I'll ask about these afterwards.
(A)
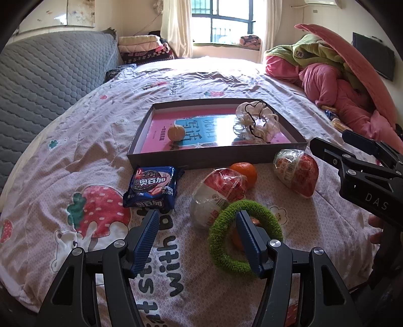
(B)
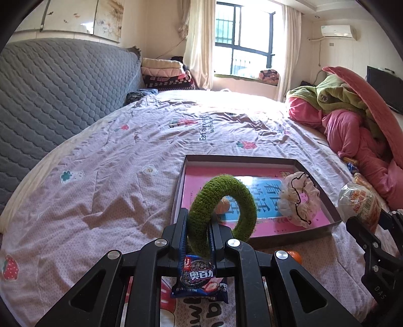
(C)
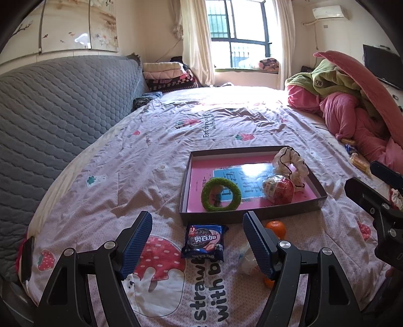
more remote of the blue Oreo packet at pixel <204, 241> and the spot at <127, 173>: spot at <127, 173>
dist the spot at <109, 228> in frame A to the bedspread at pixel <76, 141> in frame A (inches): 11.6
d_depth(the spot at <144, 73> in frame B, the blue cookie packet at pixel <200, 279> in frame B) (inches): 53.2
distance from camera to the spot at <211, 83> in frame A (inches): 22.8
